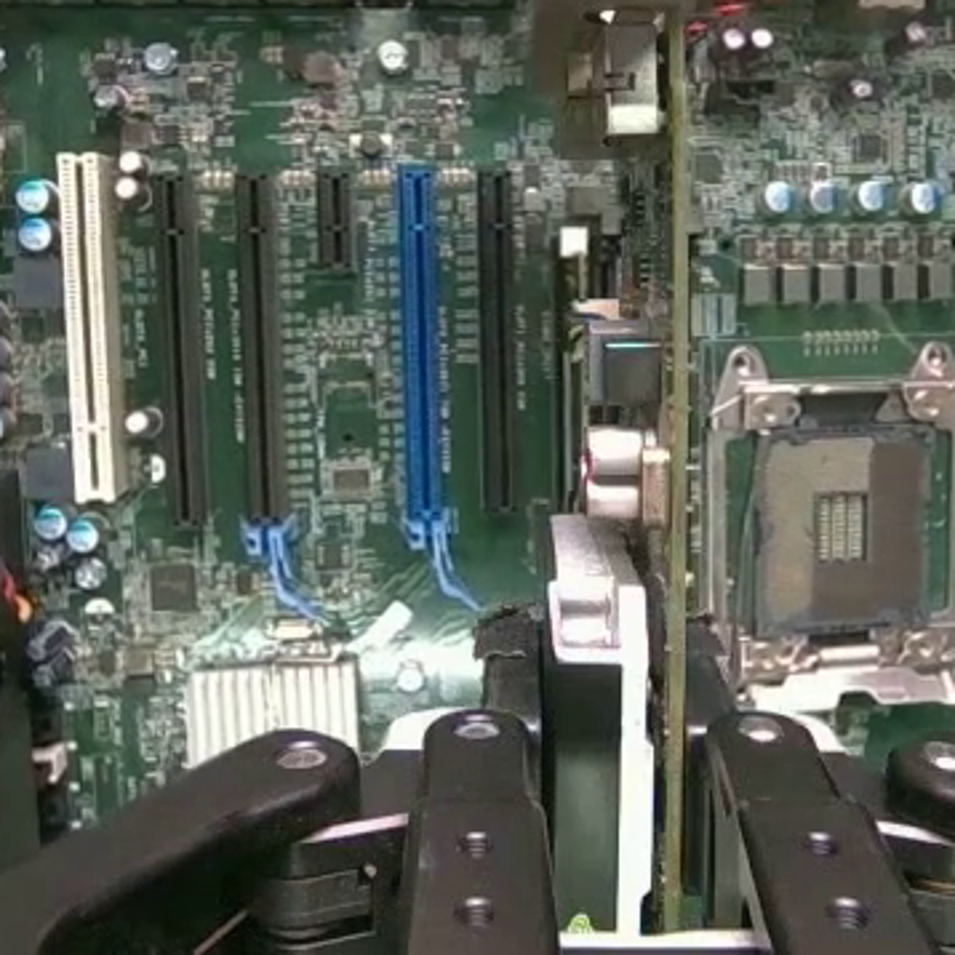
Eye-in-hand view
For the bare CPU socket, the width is 47 millimeters.
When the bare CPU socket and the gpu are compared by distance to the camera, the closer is the gpu.
